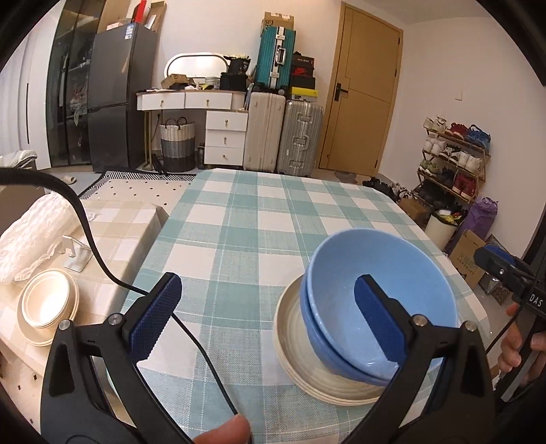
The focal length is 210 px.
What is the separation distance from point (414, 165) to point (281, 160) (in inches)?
71.49

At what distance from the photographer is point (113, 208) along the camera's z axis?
657 mm

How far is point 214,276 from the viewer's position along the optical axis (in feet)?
1.144

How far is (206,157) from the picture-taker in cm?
215.0

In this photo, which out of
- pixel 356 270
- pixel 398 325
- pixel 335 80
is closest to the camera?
pixel 398 325

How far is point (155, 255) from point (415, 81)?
335.5cm

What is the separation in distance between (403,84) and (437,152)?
4.736ft

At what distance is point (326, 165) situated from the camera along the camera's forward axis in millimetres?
2892

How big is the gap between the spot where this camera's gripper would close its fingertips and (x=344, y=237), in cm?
13.3

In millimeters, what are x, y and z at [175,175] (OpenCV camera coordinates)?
(-998, -400, 2079)

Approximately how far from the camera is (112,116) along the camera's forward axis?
156.3 centimetres

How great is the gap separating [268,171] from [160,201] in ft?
3.927

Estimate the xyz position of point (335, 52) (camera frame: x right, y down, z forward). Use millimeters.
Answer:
(870, -2073, 2005)

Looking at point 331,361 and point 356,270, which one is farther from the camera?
point 356,270

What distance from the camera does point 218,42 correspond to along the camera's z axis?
1716 millimetres

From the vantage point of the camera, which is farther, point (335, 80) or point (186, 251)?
point (335, 80)

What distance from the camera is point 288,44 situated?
1662mm

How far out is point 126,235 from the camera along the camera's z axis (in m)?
0.552

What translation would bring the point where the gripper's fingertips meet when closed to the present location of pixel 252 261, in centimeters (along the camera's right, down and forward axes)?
(-3.1, 6.1, 27.2)

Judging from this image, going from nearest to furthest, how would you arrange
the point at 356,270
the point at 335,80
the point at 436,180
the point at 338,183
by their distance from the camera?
the point at 356,270
the point at 338,183
the point at 436,180
the point at 335,80

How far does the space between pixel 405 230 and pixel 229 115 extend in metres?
1.867

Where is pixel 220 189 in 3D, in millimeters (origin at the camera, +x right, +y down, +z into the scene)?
(-149, -74, 653)

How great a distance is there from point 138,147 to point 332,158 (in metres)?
2.579

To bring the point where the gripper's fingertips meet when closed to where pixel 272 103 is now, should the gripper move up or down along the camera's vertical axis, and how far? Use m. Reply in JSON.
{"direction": "up", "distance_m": 1.116}

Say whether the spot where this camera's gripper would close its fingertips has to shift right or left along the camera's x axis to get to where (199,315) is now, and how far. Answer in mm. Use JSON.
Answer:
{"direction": "left", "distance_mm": 99}

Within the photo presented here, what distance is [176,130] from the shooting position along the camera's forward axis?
1.920 metres

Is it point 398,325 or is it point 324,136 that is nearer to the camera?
point 398,325
